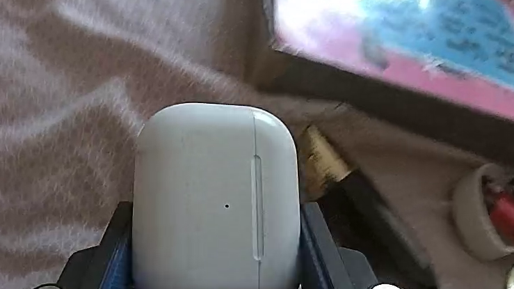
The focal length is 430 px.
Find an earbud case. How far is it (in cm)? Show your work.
Location: (215, 210)
Endpoints: (133, 213), (299, 216)
Size in pixels = √((299 - 133)² + (216 - 213)²) = 166 px
Actual size ≈ 4.1 cm
Depth = focal length × actual size / size in pixels = 430 × 4.1 / 166 = 10.6 cm
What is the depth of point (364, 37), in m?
0.235
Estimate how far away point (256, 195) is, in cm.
10.3
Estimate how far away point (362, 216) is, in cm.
15.9
